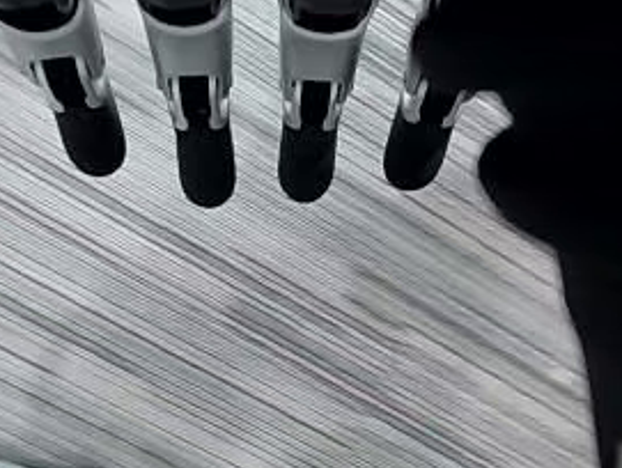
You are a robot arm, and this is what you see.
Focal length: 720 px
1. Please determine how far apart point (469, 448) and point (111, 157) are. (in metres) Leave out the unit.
0.496
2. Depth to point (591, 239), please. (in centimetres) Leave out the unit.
6.6
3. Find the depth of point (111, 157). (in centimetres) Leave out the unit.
17.3
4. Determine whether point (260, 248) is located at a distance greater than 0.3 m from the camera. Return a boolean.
True
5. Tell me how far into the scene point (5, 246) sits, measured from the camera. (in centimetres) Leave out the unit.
51.2
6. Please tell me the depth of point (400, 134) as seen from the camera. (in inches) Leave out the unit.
7.1
